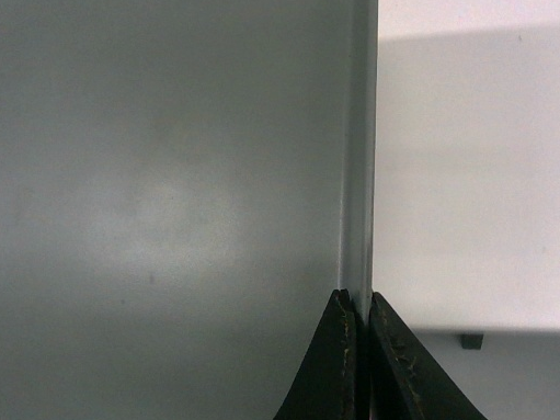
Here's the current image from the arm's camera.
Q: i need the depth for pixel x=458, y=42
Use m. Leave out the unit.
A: 0.28
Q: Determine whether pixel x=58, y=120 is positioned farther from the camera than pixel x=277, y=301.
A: yes
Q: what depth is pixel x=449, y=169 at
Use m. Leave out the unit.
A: 0.26
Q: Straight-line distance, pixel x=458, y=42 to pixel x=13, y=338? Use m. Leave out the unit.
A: 0.29
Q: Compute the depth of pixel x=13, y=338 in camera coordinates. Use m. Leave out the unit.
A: 0.13
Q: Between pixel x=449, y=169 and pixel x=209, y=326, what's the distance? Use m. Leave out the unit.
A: 0.20
